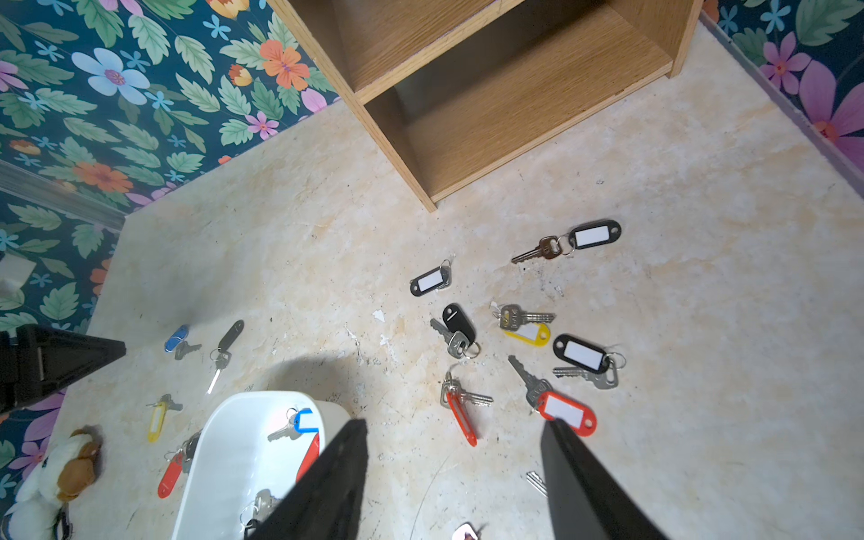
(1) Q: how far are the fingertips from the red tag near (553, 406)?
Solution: Something like 21 cm.
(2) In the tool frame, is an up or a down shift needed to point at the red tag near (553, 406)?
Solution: In gripper coordinates, the vertical direction toward the red tag near (553, 406) is down.
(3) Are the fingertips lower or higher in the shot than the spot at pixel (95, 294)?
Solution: The fingertips are lower in the shot.
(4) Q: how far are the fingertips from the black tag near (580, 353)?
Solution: Something like 22 cm.
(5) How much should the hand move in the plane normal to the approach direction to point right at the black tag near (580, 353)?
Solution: Go 12 cm to the right and 10 cm down.
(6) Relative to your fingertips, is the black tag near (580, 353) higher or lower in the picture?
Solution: In the picture, the black tag near (580, 353) appears higher than the fingertips.
